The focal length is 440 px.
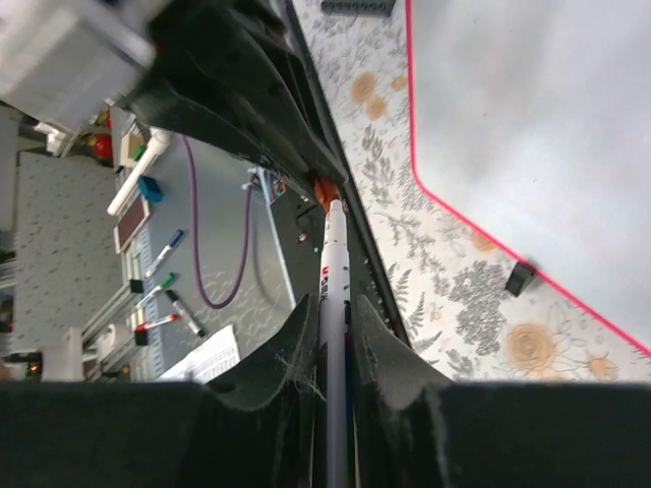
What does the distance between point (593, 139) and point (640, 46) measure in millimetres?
57

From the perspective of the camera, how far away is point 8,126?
2389mm

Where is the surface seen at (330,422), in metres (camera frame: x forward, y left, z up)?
(0.099, -0.001, -0.041)

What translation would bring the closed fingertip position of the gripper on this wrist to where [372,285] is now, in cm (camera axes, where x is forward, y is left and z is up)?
(33.9, -4.9, -2.6)

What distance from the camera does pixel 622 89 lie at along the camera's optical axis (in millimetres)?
219

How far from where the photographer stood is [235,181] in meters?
0.706

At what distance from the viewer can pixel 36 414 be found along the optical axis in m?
0.033

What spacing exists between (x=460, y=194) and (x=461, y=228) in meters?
0.054

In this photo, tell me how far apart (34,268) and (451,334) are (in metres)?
2.247

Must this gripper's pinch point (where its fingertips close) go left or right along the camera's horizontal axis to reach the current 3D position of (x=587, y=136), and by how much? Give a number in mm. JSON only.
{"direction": "right", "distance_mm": 149}

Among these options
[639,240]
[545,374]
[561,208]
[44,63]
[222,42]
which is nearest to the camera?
[44,63]

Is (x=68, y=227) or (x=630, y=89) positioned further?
(x=68, y=227)

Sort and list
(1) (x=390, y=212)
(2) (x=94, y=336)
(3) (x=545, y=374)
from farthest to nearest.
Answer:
(2) (x=94, y=336)
(1) (x=390, y=212)
(3) (x=545, y=374)

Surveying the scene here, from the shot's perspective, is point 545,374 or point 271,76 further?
point 545,374

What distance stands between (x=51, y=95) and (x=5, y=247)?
8.017ft

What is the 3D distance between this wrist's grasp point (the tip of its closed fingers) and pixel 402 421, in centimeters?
10.5

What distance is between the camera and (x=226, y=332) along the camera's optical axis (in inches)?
25.72

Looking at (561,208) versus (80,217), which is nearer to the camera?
(561,208)

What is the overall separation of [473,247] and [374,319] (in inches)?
12.79

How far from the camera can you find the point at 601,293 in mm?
299

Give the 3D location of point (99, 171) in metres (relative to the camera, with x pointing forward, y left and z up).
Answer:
(2.589, 1.317, 0.423)

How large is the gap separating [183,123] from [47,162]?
8.906ft

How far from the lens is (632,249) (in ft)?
0.855

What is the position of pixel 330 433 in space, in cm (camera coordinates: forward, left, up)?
(9.7, -0.1, -4.2)

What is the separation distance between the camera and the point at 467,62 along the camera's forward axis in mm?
301

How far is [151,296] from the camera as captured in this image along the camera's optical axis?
83.1cm

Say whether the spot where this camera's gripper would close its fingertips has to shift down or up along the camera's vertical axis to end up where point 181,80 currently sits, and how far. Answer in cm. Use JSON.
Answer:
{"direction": "up", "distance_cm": 8.8}
